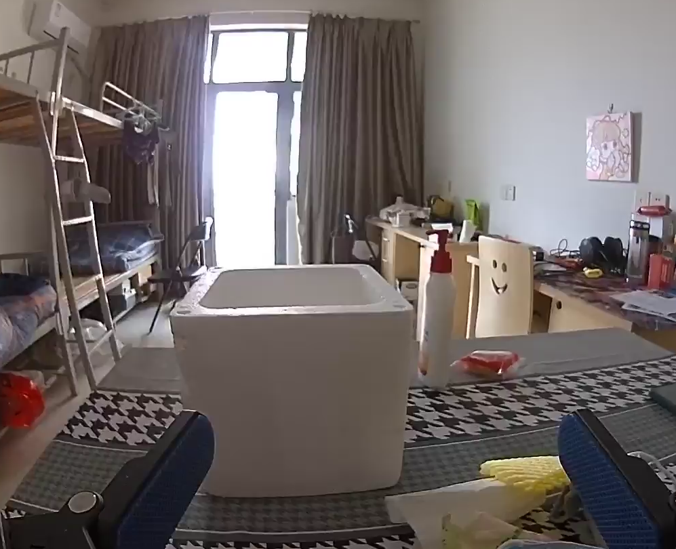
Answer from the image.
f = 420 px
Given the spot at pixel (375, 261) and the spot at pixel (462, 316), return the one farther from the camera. spot at pixel (375, 261)
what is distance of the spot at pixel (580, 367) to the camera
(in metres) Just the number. 0.55
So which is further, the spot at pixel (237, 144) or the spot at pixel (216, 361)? spot at pixel (237, 144)
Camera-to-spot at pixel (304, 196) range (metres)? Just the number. 3.86
